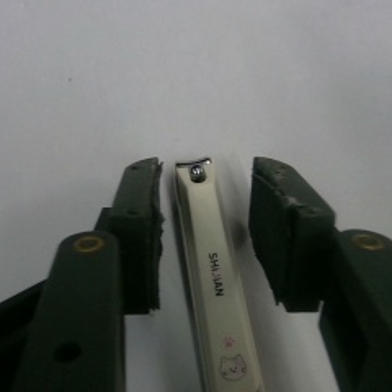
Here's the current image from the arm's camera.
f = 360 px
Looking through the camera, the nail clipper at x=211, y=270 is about 9.5cm away.
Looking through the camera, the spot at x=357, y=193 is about 11.6cm away.
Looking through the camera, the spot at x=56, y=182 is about 11.3cm away.
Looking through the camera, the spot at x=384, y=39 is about 13.0cm away.
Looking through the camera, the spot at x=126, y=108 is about 12.0cm away.
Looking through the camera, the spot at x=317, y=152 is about 11.9cm away.
